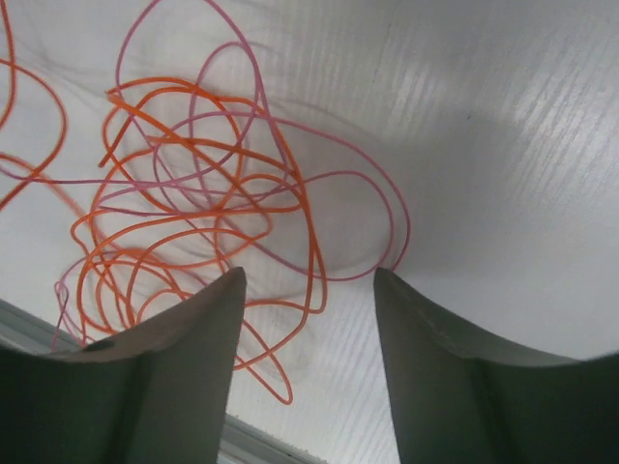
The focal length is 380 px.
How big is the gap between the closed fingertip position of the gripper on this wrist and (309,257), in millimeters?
15

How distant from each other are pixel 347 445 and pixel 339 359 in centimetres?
5.7

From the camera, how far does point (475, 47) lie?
0.372 ft

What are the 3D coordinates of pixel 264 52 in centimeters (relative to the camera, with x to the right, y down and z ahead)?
(-1.7, -6.7, 13.6)

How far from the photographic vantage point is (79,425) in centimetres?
5.1

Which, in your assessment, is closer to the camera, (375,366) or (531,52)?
(531,52)

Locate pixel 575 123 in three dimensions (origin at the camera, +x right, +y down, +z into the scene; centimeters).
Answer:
(7.9, -3.4, 11.2)

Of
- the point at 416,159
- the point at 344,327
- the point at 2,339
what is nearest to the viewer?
the point at 416,159

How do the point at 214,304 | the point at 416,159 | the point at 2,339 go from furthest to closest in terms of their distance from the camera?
the point at 2,339, the point at 416,159, the point at 214,304

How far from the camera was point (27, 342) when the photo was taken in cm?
27.4

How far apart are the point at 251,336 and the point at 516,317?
4.74 inches

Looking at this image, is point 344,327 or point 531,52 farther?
point 344,327

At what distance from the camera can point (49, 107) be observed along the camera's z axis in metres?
0.18

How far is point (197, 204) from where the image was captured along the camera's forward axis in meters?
0.17

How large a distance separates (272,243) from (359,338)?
58mm

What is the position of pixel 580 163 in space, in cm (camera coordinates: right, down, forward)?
(8.3, -2.3, 11.5)

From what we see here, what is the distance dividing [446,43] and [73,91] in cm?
16.1

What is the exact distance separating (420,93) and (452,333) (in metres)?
0.08

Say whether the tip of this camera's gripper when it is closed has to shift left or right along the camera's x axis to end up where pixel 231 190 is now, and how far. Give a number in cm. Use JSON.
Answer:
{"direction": "left", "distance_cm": 3.3}

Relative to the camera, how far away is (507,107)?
0.12m

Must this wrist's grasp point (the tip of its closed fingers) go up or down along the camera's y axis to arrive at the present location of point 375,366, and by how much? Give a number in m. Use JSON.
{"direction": "down", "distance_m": 0.042}

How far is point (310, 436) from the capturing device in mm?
205

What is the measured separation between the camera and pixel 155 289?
20.3 centimetres

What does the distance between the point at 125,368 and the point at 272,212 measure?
10.8cm

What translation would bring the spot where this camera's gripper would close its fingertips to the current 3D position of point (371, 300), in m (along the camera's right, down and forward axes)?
(0.027, 0.009, 0.010)

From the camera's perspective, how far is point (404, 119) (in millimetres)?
128
